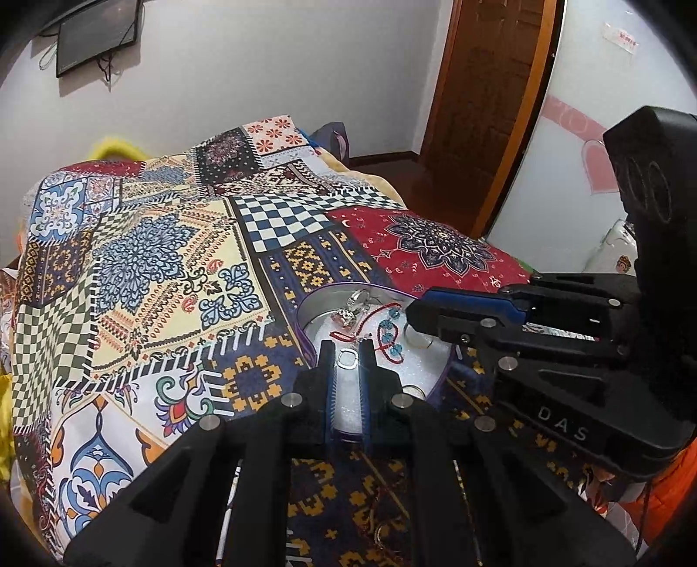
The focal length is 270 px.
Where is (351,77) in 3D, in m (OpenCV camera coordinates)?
(0.012, -1.193, 1.237)

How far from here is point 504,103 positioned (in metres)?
1.156

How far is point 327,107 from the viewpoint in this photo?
4.299ft

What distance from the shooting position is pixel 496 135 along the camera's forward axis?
131.3 centimetres

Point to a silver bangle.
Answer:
(360,299)

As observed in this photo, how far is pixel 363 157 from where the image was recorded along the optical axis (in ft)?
5.801

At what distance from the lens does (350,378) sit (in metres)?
0.115

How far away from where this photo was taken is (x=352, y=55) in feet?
3.691

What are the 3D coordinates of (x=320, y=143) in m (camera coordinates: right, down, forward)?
(-0.147, -0.712, 1.253)

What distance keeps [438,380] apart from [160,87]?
1366 mm

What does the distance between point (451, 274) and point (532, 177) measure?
0.990 m

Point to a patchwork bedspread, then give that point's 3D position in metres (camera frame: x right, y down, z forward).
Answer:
(144,262), at (-0.196, -0.018, 0.201)

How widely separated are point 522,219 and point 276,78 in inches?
52.42

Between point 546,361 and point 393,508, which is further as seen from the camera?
point 393,508

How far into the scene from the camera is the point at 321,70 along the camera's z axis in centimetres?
110.8

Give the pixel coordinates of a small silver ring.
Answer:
[347, 359]

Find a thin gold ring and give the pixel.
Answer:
(416, 338)

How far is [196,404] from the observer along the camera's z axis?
5.51 inches

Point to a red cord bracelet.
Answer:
(347, 338)

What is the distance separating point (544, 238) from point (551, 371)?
1126 millimetres

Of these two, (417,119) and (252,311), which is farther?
(417,119)

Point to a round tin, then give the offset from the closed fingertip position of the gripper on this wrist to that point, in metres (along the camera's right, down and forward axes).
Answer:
(314,305), offset (-0.022, -0.019, 0.037)

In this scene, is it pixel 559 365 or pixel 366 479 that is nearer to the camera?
pixel 559 365
